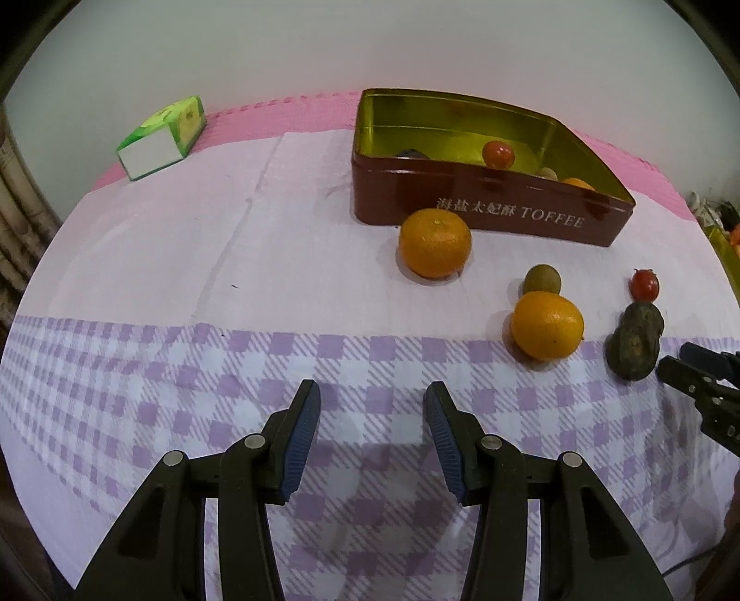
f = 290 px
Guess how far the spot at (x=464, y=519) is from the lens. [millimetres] 94 mm
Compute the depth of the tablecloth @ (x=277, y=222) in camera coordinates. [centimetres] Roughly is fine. 18 cm
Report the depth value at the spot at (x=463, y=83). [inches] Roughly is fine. 12 in
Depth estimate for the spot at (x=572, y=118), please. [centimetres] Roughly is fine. 30 cm
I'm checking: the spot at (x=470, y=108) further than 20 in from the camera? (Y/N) N
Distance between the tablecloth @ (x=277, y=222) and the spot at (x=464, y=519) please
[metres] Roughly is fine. 0.21 m
